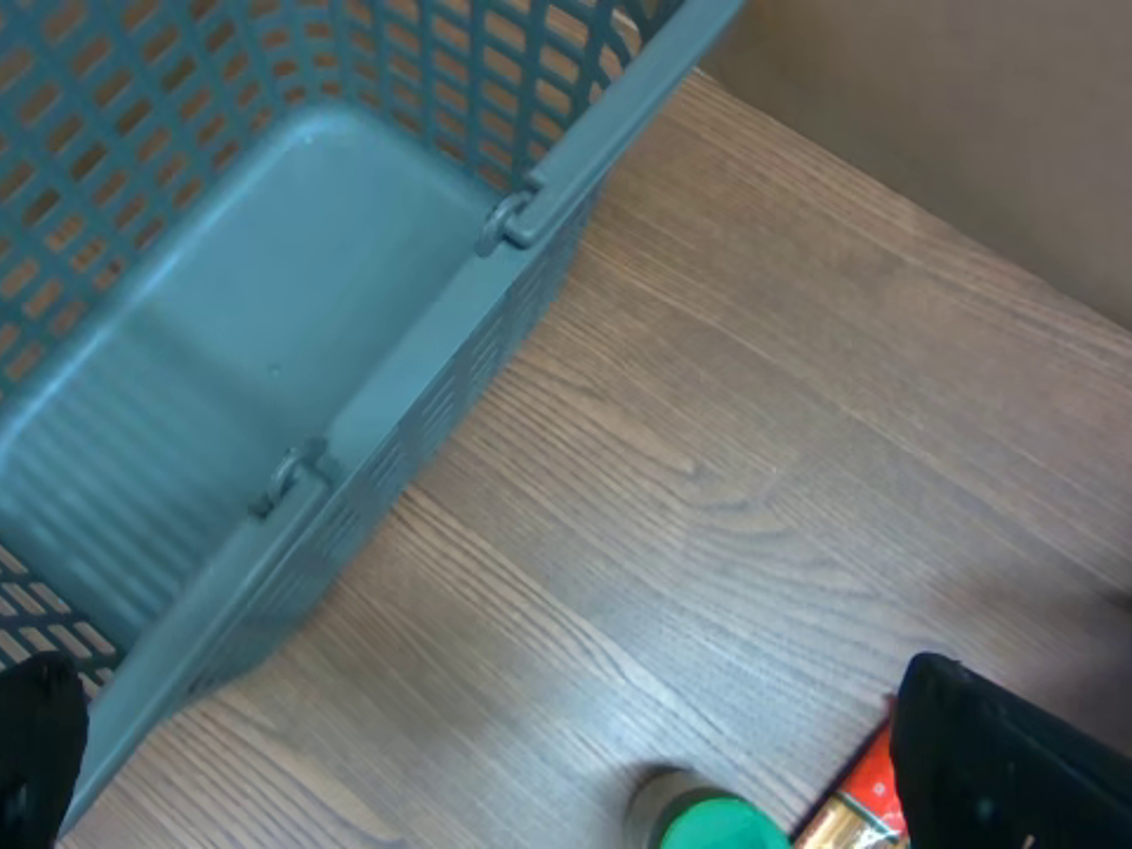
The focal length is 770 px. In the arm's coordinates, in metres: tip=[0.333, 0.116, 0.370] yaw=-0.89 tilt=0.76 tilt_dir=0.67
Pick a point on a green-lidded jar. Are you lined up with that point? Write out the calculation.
Green-lidded jar: pixel (687, 814)
Going straight down, the gripper lands at: (468, 673)
Error right in the picture: about 0.102 m
Error up in the picture: about -0.062 m
Picture right, in the arm's axes = (cos(yaw), sin(yaw)) = (cos(-0.89), sin(-0.89)) = (0.629, -0.777)
Picture up, in the arm's axes = (-sin(yaw), cos(yaw)) = (0.777, 0.629)
Move = error right * picture right + error up * picture up = 0.102 * (0.629, -0.777) + (-0.062) * (0.777, 0.629) = (0.016, -0.118) m
Target = tip + move = (0.333, 0.116) + (0.016, -0.118) = (0.349, -0.002) m
Length of the move = sqrt(0.016^2 + (-0.118)^2) = 0.119 m
Lined up (within 0.02 m)? 0.119 >= 0.02, so no
